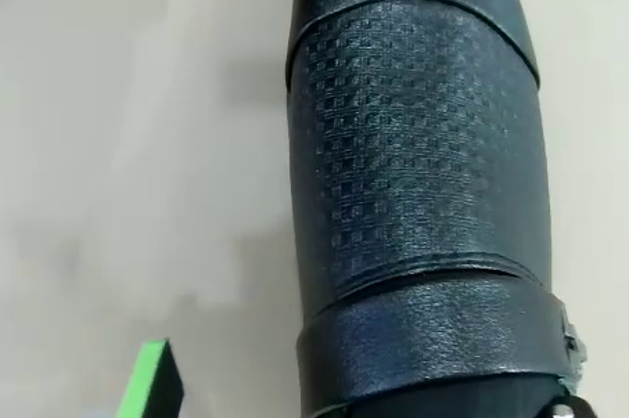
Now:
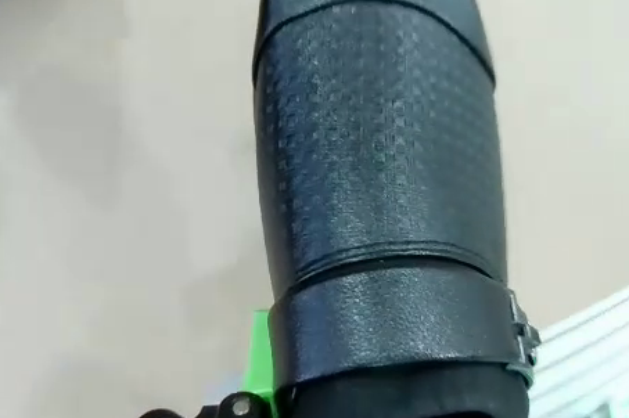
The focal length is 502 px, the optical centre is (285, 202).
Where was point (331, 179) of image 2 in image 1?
moved
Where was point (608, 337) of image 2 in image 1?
out of view
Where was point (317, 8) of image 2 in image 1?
moved
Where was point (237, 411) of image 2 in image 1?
on the gripper
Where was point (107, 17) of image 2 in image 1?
out of view
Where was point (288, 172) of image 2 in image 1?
moved
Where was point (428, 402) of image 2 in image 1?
on the gripper
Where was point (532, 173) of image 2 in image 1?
out of view
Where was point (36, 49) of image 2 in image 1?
out of view
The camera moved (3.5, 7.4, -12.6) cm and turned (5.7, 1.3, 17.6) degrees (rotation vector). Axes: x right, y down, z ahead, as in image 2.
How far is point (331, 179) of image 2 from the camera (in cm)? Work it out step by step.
Match in image 1: it moved, so can't triangulate
Depth by eye ≈ 11.5 cm
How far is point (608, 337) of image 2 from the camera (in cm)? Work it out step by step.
Match in image 1: out of view, so can't triangulate
Depth by eye ≈ 46.9 cm
